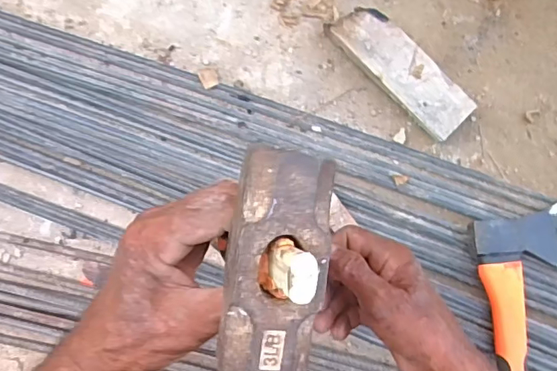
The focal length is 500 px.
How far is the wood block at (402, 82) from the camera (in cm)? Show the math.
Edge pixels: (347, 14), (460, 126)
True size ≈ 18.3 cm
Apparent size = √((460 − 347)² + (126 − 14)²) = 159 px
Depth = focal length × true size / apparent size = 500 × 18.3 / 159 = 57.5 cm
